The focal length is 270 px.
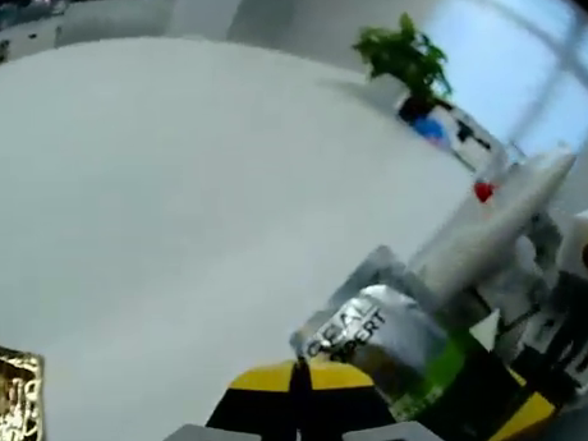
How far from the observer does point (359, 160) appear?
0.419m

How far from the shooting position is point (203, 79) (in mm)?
456

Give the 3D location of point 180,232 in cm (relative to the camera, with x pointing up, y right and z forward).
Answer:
(-0.8, -8.5, 19.2)

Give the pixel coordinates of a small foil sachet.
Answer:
[9,398]

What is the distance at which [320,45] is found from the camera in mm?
2260

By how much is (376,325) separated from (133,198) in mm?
202

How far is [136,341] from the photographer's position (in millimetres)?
124

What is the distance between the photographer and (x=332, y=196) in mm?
306

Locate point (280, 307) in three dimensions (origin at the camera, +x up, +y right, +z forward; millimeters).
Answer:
(-59, -9, 177)

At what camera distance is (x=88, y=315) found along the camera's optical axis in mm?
121

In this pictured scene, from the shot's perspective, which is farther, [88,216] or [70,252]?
[88,216]

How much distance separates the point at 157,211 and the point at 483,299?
0.240 metres

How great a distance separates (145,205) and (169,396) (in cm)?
14.7

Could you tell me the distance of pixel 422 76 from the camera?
2.509 ft

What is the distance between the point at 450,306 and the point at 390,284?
0.161ft

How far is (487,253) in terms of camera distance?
11.3 centimetres

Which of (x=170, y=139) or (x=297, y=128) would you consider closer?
(x=170, y=139)

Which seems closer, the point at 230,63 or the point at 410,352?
the point at 410,352

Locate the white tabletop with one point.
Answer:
[175, 212]

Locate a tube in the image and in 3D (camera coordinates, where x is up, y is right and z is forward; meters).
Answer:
(495, 217), at (0.004, 0.102, 0.110)
